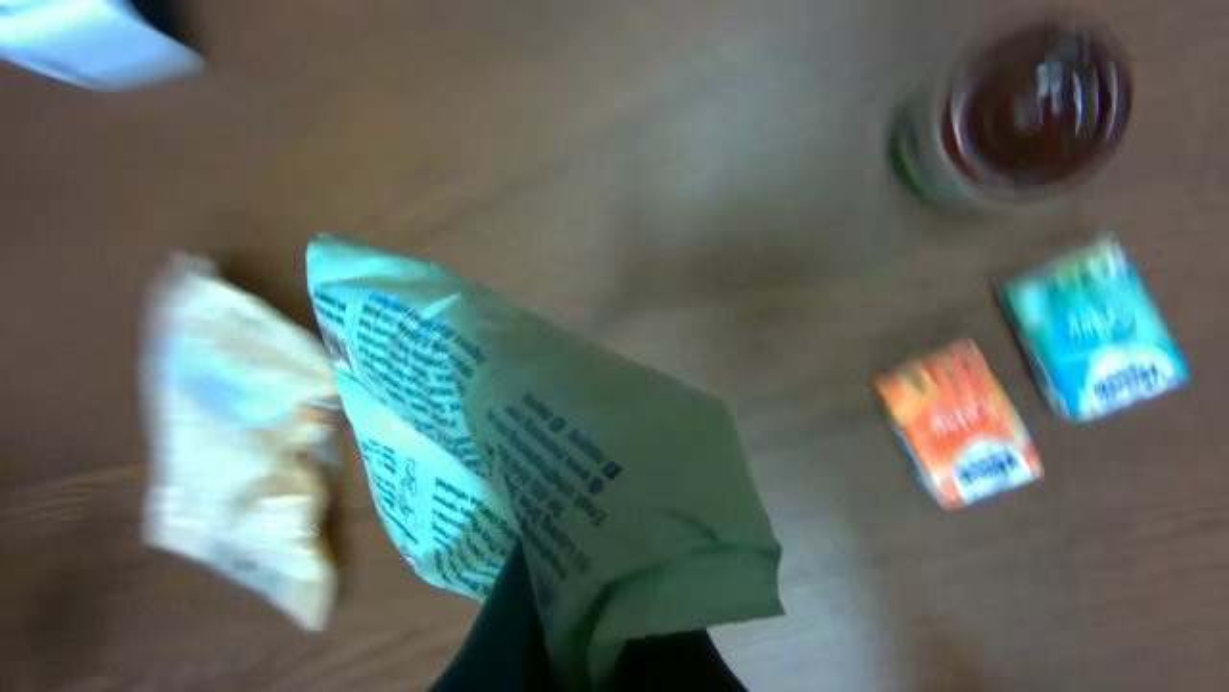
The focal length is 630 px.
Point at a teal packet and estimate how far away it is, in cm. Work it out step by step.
Pixel: (1107, 364)
Edge pixels: (1058, 260), (1127, 406)
Size in pixels = sqrt((1127 - 1058)**2 + (406 - 260)**2) = 161 px
Physical size ~ 7.5 cm
Distance = focal length * physical size / size in pixels = 630 * 7.5 / 161 = 29.3 cm
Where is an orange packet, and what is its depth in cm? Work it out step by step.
Pixel: (953, 414)
Edge pixels: (925, 358), (993, 494)
Size in pixels = sqrt((993 - 925)**2 + (494 - 358)**2) = 152 px
Physical size ~ 7.7 cm
Distance = focal length * physical size / size in pixels = 630 * 7.7 / 152 = 31.9 cm
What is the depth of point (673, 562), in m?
0.073
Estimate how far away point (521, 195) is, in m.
0.355
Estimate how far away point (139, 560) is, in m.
0.462
